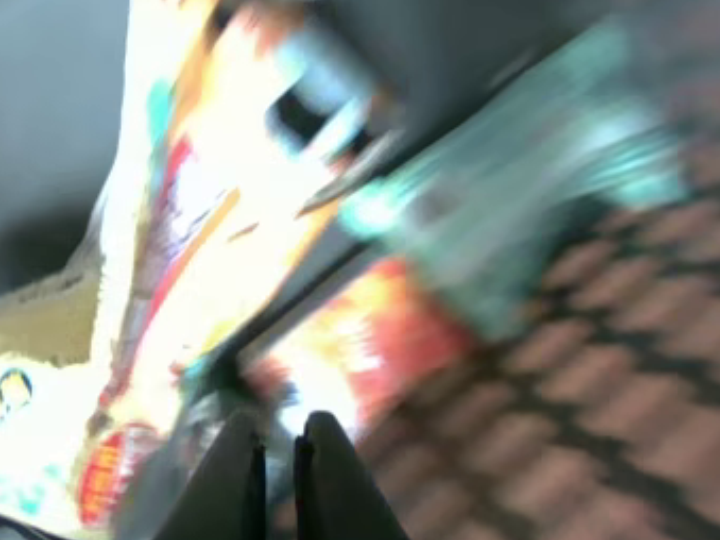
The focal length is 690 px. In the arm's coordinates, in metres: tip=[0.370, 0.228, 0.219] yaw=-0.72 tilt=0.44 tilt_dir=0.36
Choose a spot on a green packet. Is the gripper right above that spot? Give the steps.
Green packet: pixel (570, 139)
Going straight down, the gripper lands at: (170, 259)
Error right in the image ~ 0.164 m
Error up in the image ~ 0.052 m
Image right, in the arm's axes = (cos(yaw), sin(yaw)) = (cos(-0.72), sin(-0.72)) = (0.752, -0.659)
Image up, in the arm's axes = (-sin(yaw), cos(yaw)) = (0.659, 0.752)
Move = error right * image right + error up * image up = 0.164 * (0.752, -0.659) + 0.052 * (0.659, 0.752) = (0.158, -0.069) m
Target = tip + move = (0.370, 0.228) + (0.158, -0.069) = (0.528, 0.159) m
Distance to move = sqrt(0.158**2 + (-0.069)**2) = 0.172 m
Lined up (within 0.02 m)? 0.172 >= 0.02, so no
